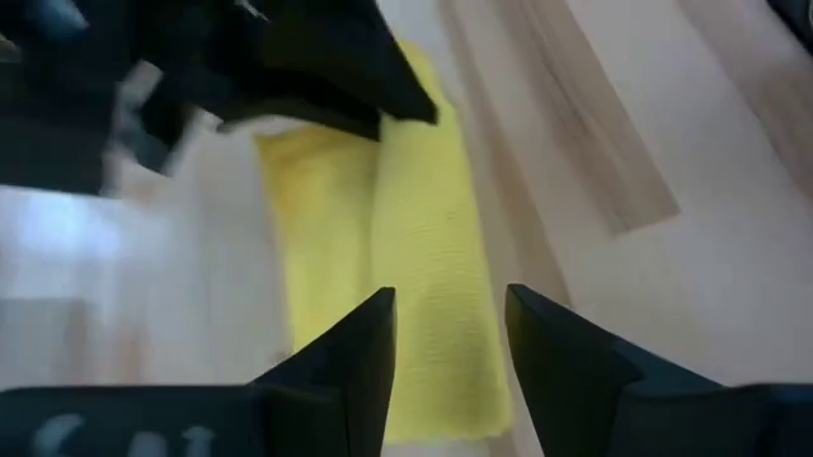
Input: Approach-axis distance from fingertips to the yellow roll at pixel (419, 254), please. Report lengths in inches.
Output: ~1.6 in
